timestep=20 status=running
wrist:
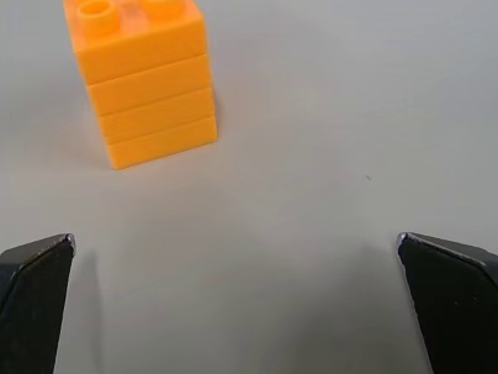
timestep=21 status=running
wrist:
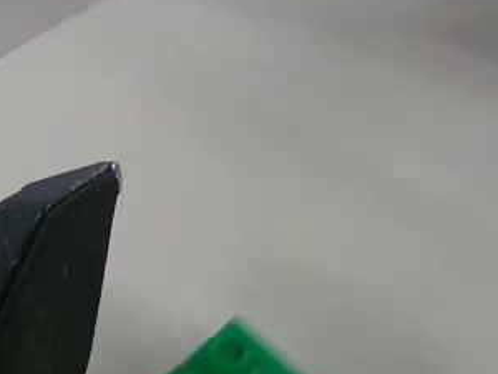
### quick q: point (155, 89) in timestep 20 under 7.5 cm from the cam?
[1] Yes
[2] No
[2]

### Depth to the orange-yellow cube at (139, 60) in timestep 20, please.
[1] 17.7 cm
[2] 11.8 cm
[2]

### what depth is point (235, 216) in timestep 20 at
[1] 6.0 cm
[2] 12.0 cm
[2]

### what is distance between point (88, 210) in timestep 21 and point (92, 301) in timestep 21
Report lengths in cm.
1.3 cm

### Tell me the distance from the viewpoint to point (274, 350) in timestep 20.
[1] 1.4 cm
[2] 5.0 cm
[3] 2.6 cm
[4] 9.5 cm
[4]

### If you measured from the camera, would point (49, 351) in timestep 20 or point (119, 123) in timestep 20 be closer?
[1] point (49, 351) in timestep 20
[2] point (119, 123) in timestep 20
[1]

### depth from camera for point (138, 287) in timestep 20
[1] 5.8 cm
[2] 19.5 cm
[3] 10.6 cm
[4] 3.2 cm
[3]

